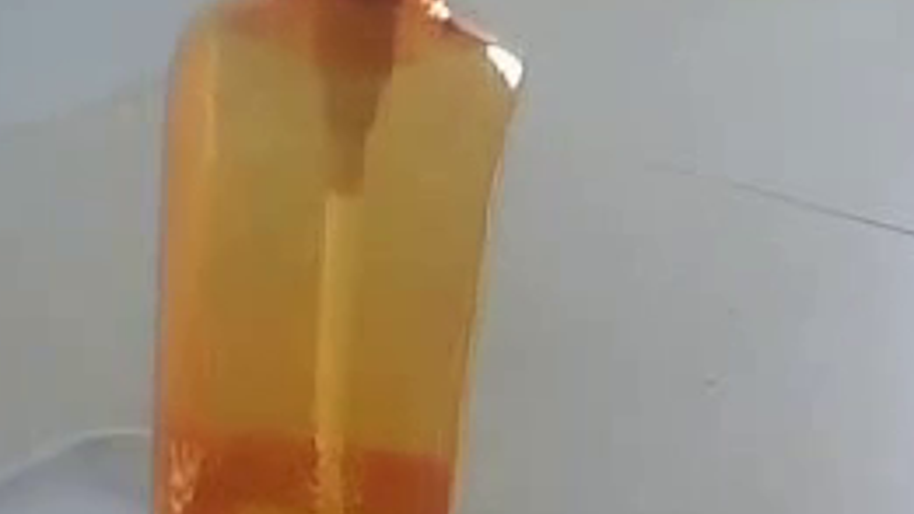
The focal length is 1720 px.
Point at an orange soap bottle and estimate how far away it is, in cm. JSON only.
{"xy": [341, 113], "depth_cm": 35.2}
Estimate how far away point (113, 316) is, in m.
0.70
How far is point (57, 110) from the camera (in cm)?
87.5
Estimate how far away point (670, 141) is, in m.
0.90
